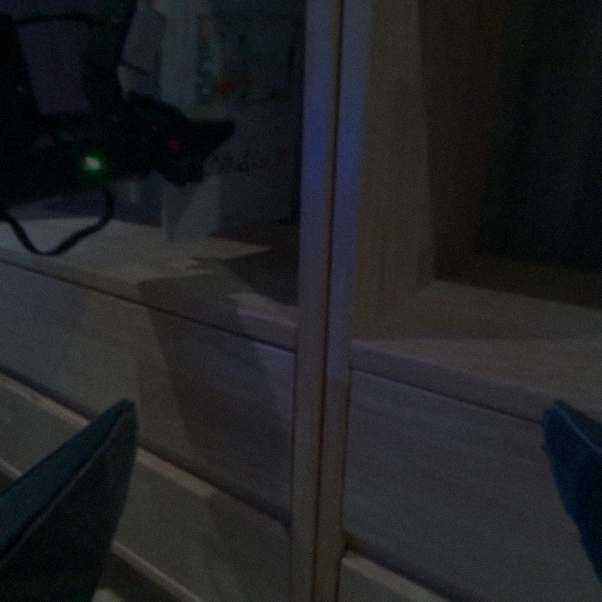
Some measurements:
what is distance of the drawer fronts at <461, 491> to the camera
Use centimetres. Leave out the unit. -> 32.4
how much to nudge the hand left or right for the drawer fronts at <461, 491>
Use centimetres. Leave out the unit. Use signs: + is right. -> 9.9
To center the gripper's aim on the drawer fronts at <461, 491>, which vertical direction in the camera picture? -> down
